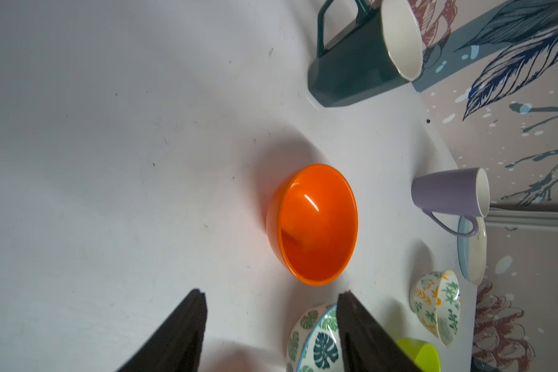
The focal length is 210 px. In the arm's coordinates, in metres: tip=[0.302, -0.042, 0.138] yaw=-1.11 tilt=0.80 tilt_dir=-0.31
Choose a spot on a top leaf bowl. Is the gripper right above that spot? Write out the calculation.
Top leaf bowl: pixel (313, 354)
Going straight down, the gripper lands at: (197, 248)
Offset right in the picture ≈ 0.134 m
Offset up in the picture ≈ -0.131 m
Picture right, in the arm's axes = (cos(yaw), sin(yaw)) = (cos(-1.11), sin(-1.11)) = (0.445, -0.896)
Picture up, in the arm's axes = (-sin(yaw), cos(yaw)) = (0.896, 0.445)
Move = offset right * picture right + offset up * picture up = 0.134 * (0.445, -0.896) + (-0.131) * (0.896, 0.445) = (-0.058, -0.178) m
Target = tip + move = (0.302, -0.042) + (-0.058, -0.178) = (0.244, -0.220) m
Distance to move = sqrt((-0.058)^2 + (-0.178)^2) = 0.187 m
Lined up (within 0.02 m)? 0.187 >= 0.02, so no
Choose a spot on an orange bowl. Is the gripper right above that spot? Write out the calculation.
Orange bowl: pixel (313, 210)
Going straight down, the gripper lands at: (197, 248)
Offset right in the picture ≈ 0.130 m
Offset up in the picture ≈ 0.030 m
Picture right, in the arm's axes = (cos(yaw), sin(yaw)) = (cos(-1.11), sin(-1.11)) = (0.445, -0.896)
Picture up, in the arm's axes = (-sin(yaw), cos(yaw)) = (0.896, 0.445)
Move = offset right * picture right + offset up * picture up = 0.130 * (0.445, -0.896) + 0.030 * (0.896, 0.445) = (0.085, -0.103) m
Target = tip + move = (0.302, -0.042) + (0.085, -0.103) = (0.387, -0.145) m
Distance to move = sqrt(0.085^2 + (-0.103)^2) = 0.134 m
Lined up (within 0.02 m)? 0.134 >= 0.02, so no
